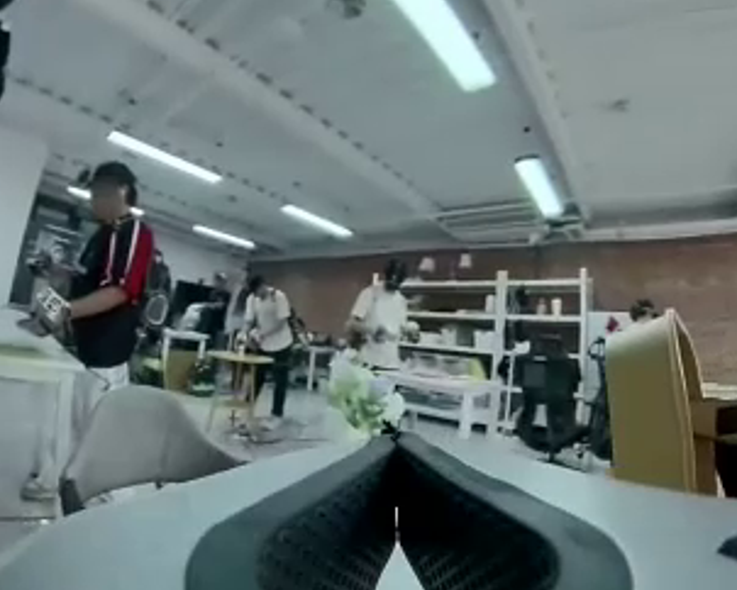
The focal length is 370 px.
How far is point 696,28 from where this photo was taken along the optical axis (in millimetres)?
1340

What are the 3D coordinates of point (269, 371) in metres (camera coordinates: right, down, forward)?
(-1.010, 0.797, 3.735)

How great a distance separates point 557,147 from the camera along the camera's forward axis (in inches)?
104.09

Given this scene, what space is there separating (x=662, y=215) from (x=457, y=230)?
252.6 centimetres

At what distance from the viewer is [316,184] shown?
4363mm

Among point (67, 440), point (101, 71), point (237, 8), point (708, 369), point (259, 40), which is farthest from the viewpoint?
point (708, 369)

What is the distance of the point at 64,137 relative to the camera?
3512 millimetres

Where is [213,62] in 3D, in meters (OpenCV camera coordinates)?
(-1.118, -1.625, 2.208)

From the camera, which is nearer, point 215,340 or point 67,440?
point 67,440

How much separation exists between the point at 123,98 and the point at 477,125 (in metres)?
3.27

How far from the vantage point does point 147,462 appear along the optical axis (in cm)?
91.7

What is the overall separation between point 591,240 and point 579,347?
1.32m

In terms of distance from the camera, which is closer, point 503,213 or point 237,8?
point 237,8

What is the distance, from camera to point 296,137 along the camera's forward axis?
3.36 metres

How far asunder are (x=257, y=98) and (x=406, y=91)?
1147mm

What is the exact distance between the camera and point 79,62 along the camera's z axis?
2.30 m

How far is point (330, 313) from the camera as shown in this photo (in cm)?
538.4

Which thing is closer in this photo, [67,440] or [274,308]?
[67,440]

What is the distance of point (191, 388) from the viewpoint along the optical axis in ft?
13.71

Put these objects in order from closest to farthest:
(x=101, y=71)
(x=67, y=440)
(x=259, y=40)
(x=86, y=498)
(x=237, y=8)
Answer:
(x=86, y=498) → (x=67, y=440) → (x=237, y=8) → (x=259, y=40) → (x=101, y=71)

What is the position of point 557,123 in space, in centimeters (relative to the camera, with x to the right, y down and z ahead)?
(139.6, -125.1, 234.7)

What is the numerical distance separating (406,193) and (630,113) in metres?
2.47

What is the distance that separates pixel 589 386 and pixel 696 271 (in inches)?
70.90
